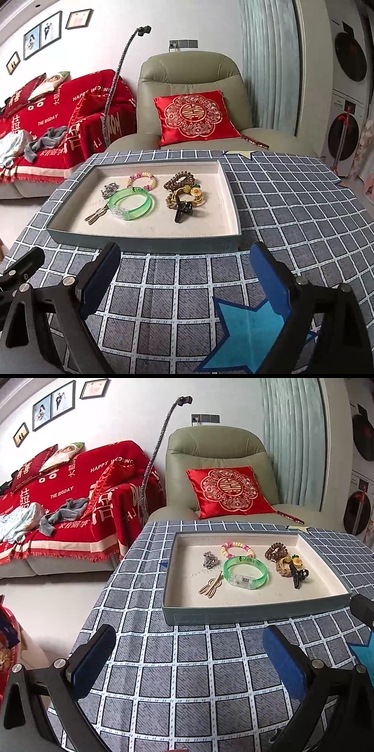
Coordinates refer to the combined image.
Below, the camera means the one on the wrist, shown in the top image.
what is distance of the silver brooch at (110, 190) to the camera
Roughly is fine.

33cm, roughly.

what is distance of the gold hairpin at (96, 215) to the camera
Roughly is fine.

28cm, roughly.

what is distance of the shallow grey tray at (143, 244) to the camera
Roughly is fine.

21cm, roughly.

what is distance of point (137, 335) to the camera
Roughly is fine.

13cm, roughly.

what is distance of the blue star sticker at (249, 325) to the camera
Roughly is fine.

13cm, roughly.

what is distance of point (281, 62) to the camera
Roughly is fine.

72cm, roughly.

